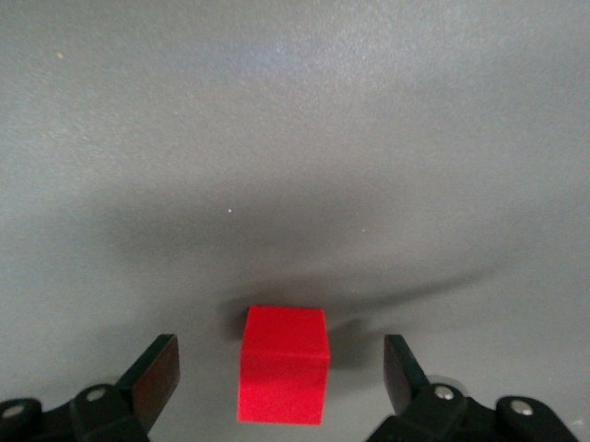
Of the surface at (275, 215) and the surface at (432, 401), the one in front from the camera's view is the surface at (432, 401).
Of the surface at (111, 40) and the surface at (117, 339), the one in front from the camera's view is the surface at (111, 40).
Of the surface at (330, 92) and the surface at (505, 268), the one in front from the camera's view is the surface at (330, 92).
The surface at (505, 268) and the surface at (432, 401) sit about 9cm from each other.
